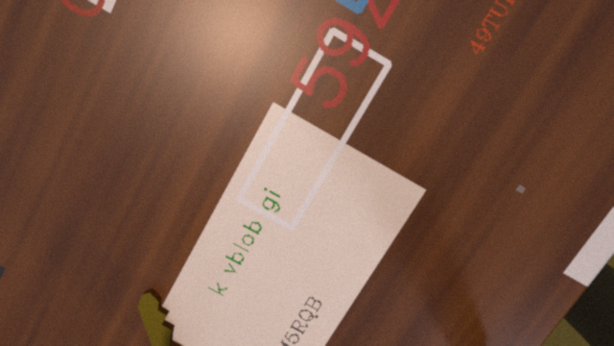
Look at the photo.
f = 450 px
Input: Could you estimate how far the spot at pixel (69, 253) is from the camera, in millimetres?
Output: Maybe 116 millimetres.
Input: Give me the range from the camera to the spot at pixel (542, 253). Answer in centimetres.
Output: 11.1 centimetres from the camera.
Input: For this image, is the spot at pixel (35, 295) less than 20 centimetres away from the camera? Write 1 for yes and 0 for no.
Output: 1
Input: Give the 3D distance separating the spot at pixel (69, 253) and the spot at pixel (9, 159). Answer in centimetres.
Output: Best guess: 2.7 centimetres.
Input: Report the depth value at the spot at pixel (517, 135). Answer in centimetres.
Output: 10.6 centimetres from the camera.
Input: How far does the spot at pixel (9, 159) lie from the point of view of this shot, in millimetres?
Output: 111 millimetres from the camera.
